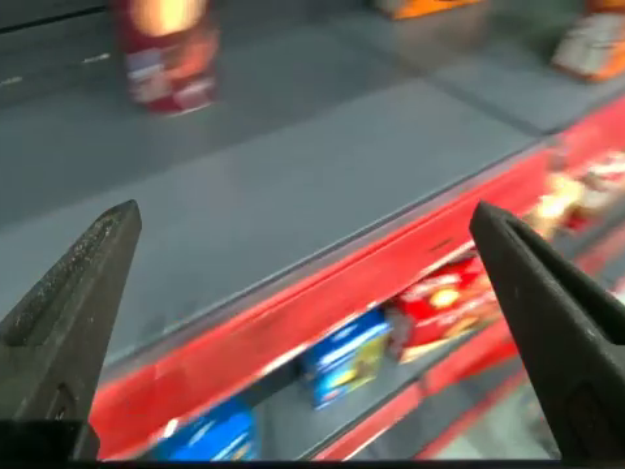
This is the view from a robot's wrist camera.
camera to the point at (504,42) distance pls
Around 18 in.
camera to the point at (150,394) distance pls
Around 8 in.
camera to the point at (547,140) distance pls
Around 14 in.
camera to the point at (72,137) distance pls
Around 13 in.
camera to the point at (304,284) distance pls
Around 10 in.
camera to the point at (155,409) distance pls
Around 8 in.
